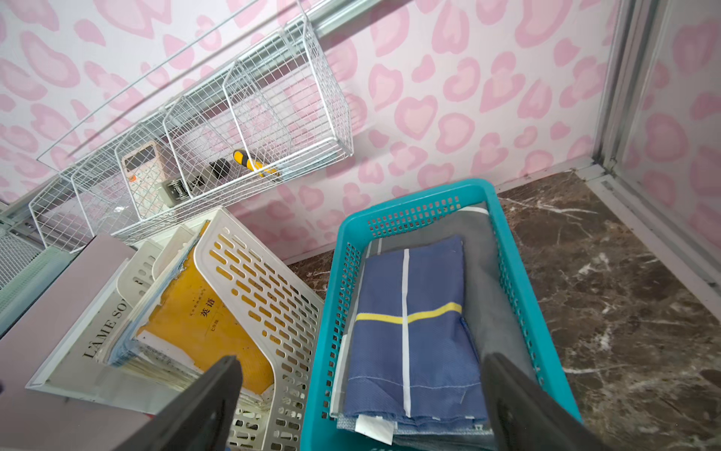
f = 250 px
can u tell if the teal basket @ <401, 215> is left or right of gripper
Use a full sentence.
The side of the gripper that the teal basket @ <401, 215> is on is the right.
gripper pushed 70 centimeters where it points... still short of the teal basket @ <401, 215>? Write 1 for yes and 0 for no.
0
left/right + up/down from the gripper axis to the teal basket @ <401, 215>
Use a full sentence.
In gripper coordinates, pointing the fingers straight at the teal basket @ <401, 215> calls for a shift of 7.7 centimeters right and 9.9 centimeters down.
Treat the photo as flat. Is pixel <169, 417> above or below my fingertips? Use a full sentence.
In the photo, pixel <169, 417> is below the fingertips.
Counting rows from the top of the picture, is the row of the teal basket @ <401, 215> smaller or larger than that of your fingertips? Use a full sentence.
The row number is smaller for the teal basket @ <401, 215>.
